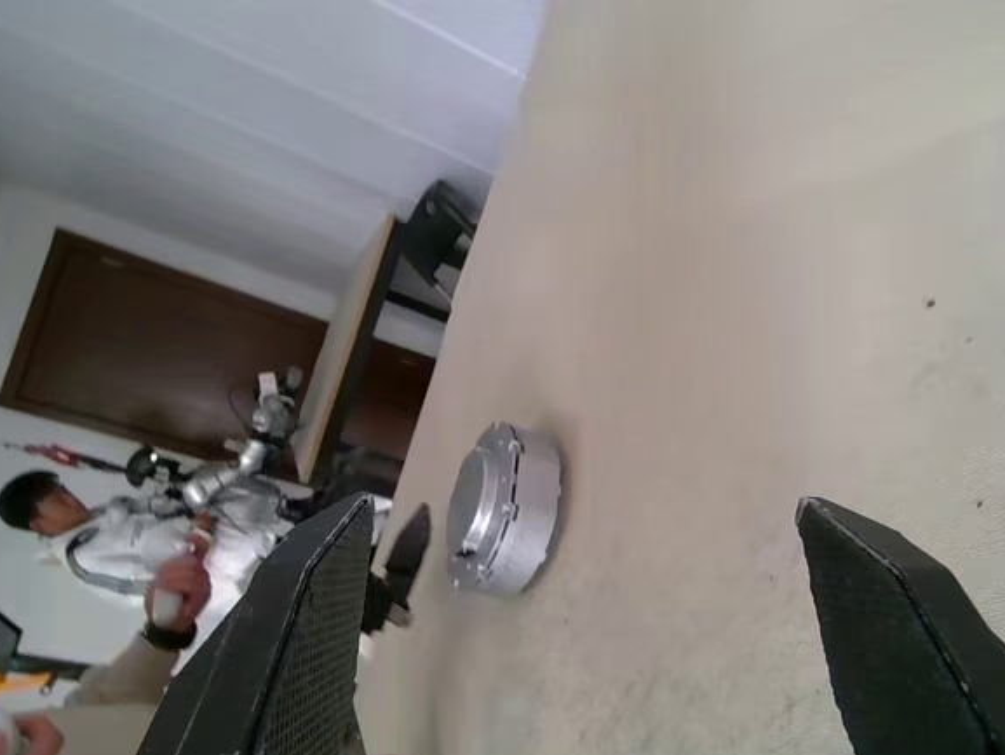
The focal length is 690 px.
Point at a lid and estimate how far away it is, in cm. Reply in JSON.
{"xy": [504, 511], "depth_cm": 37.3}
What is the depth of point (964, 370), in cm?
18.9
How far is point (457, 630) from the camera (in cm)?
46.3
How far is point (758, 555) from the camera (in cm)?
23.6
